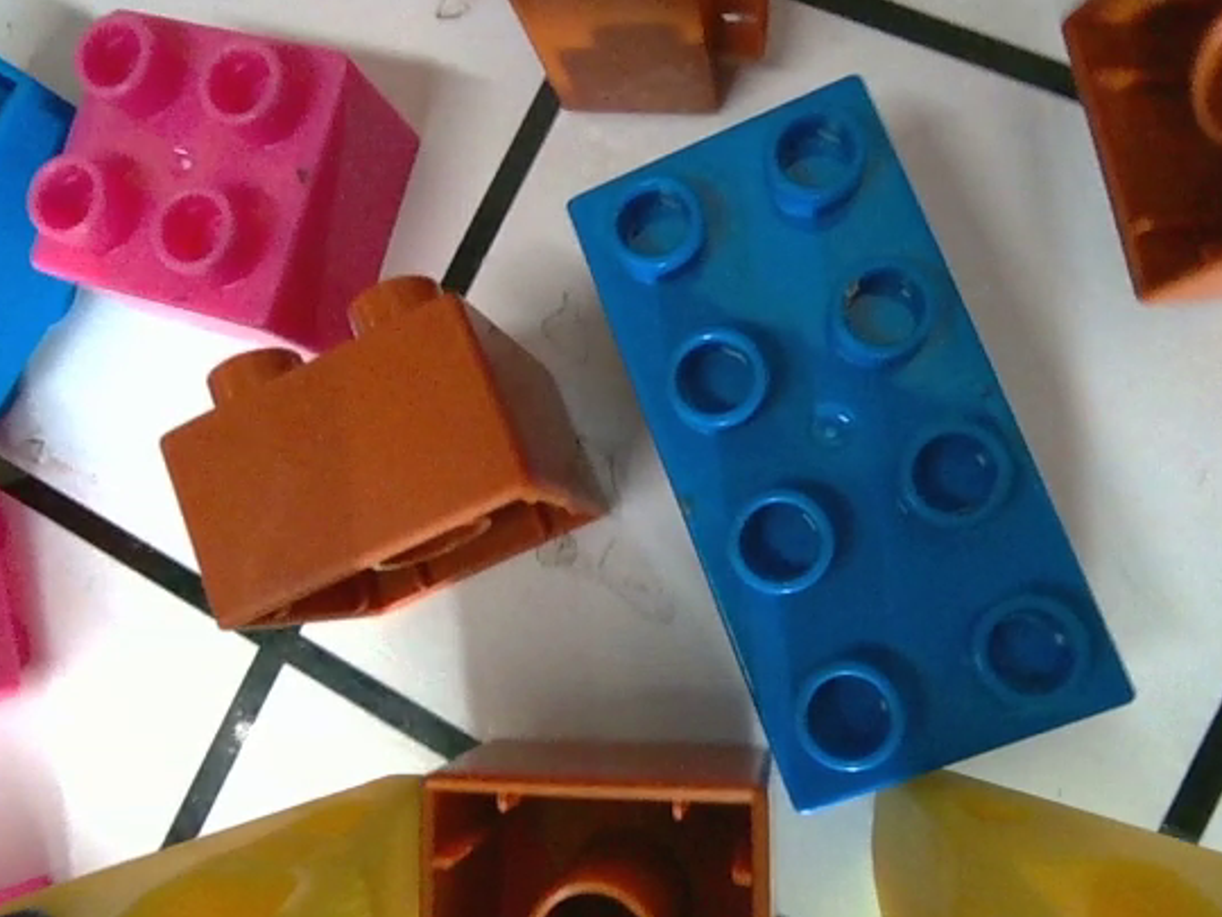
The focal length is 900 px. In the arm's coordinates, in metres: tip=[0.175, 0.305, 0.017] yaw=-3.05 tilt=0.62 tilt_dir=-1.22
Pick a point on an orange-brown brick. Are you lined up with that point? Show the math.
Orange-brown brick: at (356, 478)
Where the gripper would land, going straight down: (654, 819)
Offset right in the image ≈ -0.021 m
Offset up in the image ≈ 0.033 m
Image right, in the arm's axes = (cos(yaw), sin(yaw)) = (cos(-3.05), sin(-3.05)) = (-0.996, -0.091)
Image up, in the arm's axes = (-sin(yaw), cos(yaw)) = (0.091, -0.996)
Move = offset right × image right + offset up × image up = -0.021 × (-0.996, -0.091) + 0.033 × (0.091, -0.996) = (0.024, -0.031) m
Goal = tip + move = (0.175, 0.305) + (0.024, -0.031) = (0.199, 0.274) m
Length of the move = √(0.024² + (-0.031)²) = 0.039 m
Lined up (within 0.02 m)? 0.039 ≥ 0.02, so no
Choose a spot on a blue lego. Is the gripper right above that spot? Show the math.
Blue lego: at (915, 626)
Where the gripper would land, going straight down: (654, 819)
Offset right in the image ≈ 0.027 m
Offset up in the image ≈ 0.020 m
Image right, in the arm's axes = (cos(yaw), sin(yaw)) = (cos(-3.05), sin(-3.05)) = (-0.996, -0.091)
Image up, in the arm's axes = (-sin(yaw), cos(yaw)) = (0.091, -0.996)
Move = offset right × image right + offset up × image up = 0.027 × (-0.996, -0.091) + 0.020 × (0.091, -0.996) = (-0.025, -0.022) m
Goal = tip + move = (0.175, 0.305) + (-0.025, -0.022) = (0.150, 0.283) m
Length of the move = √((-0.025)² + (-0.022)²) = 0.033 m
Lined up (within 0.02 m)? 0.033 ≥ 0.02, so no
